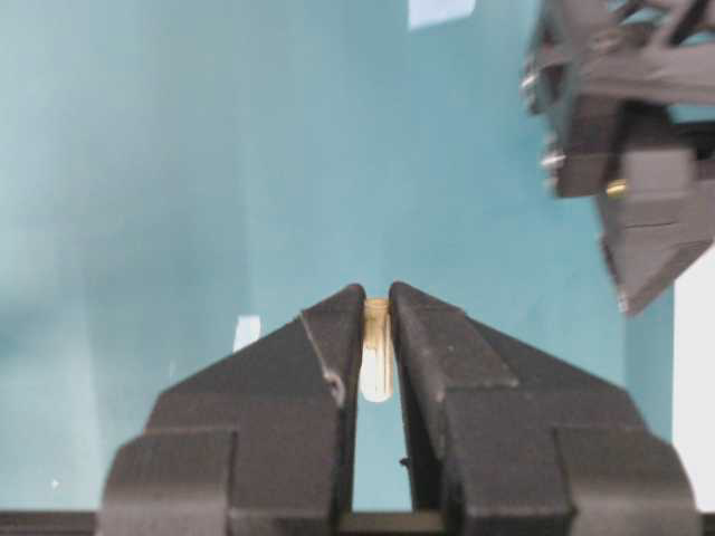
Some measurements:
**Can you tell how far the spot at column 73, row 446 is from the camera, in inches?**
Depth: 11.5 inches.

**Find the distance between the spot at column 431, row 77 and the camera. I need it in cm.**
It's roughly 27.9 centimeters from the lens.

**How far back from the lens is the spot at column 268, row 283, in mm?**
About 286 millimeters.

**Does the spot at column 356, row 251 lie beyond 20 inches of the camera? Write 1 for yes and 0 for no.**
0

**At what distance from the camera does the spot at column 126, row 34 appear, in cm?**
Somewhere near 27.8 centimeters.

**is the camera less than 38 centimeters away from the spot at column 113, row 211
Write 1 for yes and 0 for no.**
1

